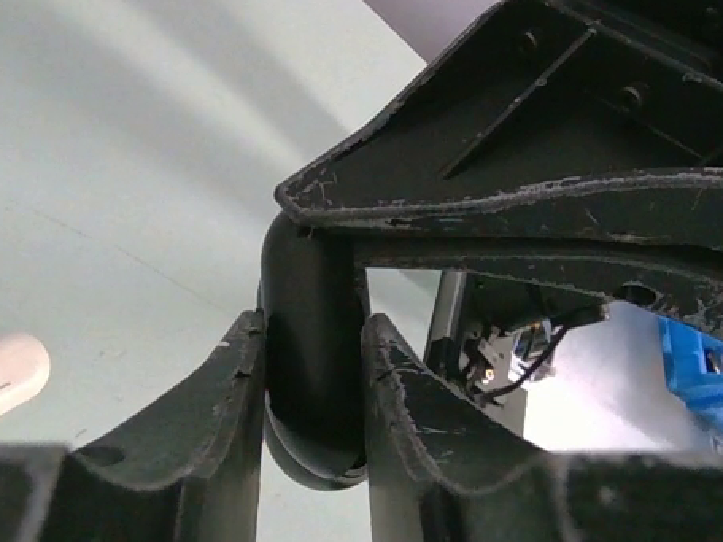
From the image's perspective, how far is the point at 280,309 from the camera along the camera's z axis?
0.143 meters

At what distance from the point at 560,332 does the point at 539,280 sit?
0.481 metres

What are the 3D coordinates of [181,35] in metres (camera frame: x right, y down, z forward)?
(-0.149, -0.194, 0.549)

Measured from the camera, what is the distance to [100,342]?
422 mm

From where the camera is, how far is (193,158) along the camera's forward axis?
517 millimetres

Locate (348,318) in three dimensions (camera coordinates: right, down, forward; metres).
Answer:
(-0.003, 0.010, 0.143)

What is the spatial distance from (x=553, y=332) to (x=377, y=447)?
584mm

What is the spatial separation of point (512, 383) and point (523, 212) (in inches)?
21.70

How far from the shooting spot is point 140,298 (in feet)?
1.478

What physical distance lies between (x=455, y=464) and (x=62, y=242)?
16.02 inches

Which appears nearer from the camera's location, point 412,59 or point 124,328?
point 124,328

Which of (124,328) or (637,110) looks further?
(124,328)

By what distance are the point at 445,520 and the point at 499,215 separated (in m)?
0.101

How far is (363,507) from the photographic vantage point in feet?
1.708

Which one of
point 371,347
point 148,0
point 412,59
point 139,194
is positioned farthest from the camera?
point 412,59

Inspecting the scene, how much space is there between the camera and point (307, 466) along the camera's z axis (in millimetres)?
136

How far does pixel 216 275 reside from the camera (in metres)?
0.498

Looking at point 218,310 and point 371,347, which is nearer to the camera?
point 371,347

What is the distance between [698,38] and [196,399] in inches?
5.29

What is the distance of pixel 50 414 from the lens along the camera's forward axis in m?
0.388

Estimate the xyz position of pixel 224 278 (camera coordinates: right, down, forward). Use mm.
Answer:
(-102, 6, 501)

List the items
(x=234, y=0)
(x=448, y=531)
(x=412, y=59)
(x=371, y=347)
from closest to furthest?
(x=448, y=531) → (x=371, y=347) → (x=234, y=0) → (x=412, y=59)

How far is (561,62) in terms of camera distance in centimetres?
15.4
